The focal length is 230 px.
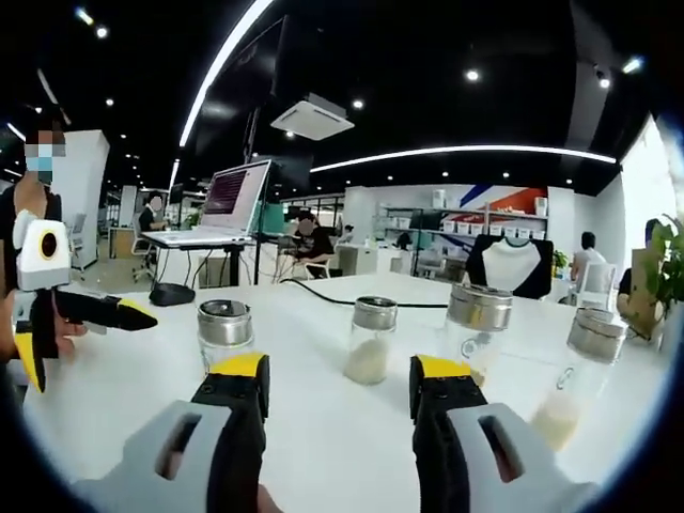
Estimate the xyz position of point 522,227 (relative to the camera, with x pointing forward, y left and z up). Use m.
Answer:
(3.420, -3.647, 0.588)

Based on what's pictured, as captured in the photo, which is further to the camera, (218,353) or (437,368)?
(218,353)

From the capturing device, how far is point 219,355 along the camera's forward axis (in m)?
0.136

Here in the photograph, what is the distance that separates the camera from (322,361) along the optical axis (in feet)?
0.826

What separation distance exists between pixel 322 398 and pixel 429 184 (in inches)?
228.66

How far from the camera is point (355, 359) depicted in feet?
0.701

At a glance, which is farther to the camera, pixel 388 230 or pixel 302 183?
pixel 388 230

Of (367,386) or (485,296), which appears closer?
(485,296)

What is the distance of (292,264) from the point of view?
2298mm

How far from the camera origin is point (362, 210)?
554.6 centimetres

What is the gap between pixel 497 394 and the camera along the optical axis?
16.8 cm

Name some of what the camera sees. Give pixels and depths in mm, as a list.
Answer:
- bottle (226, 333): 139 mm

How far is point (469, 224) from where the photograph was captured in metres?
4.301

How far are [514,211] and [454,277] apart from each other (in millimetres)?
1983

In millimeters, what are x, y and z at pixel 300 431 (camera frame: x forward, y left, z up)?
(136, 30, -136)

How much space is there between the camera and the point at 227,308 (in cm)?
15.6

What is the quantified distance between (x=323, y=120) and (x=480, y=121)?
2.413 metres

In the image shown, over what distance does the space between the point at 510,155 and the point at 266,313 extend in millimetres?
4905
